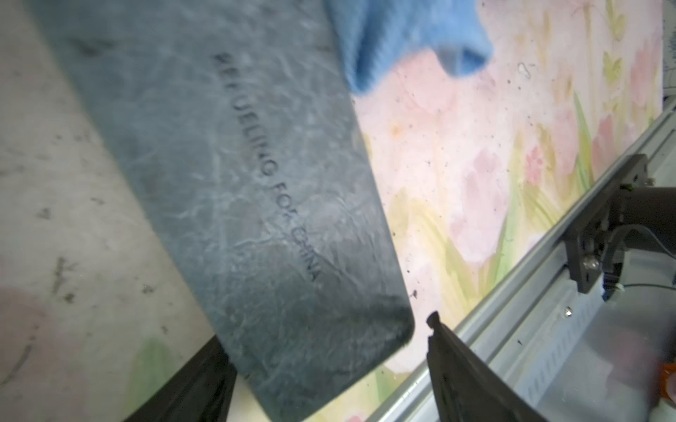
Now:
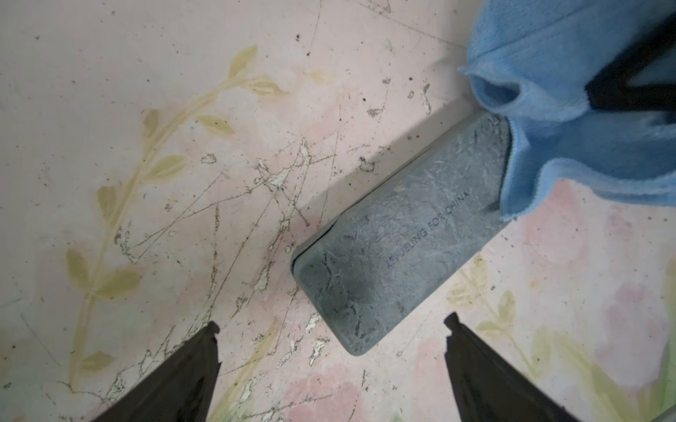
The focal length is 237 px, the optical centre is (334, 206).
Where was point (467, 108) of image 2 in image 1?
out of view
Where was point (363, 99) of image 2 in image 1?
out of view
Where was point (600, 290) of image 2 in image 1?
[462, 153]
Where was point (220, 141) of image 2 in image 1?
out of view
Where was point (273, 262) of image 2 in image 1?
out of view
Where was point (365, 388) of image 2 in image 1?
[67, 297]
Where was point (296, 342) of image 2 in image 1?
out of view
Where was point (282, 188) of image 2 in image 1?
out of view
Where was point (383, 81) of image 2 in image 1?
out of view
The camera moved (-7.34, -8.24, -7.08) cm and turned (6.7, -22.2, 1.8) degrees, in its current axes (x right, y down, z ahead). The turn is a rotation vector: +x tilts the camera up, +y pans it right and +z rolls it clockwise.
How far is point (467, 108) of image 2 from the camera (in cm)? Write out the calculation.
Match in image 1: out of view, so can't triangulate
Depth ≈ 18.2 cm
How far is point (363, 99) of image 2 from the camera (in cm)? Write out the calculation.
Match in image 1: out of view, so can't triangulate
Depth ≈ 17.6 cm
